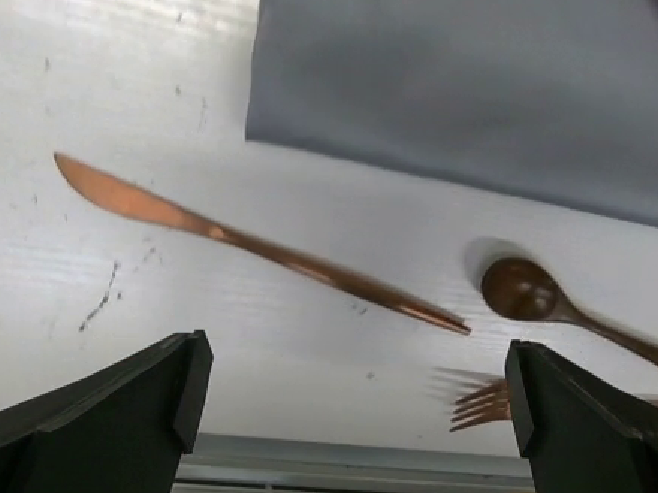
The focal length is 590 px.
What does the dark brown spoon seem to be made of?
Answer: It seems to be made of wood.
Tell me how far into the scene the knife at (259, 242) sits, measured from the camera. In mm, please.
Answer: Approx. 284 mm
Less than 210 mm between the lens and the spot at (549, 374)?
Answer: Yep
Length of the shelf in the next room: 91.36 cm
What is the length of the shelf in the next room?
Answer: 91.36 cm
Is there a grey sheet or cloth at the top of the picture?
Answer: Yes, a grey sheet or cloth lies at the top.
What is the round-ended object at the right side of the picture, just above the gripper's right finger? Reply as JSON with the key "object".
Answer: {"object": "spoon"}
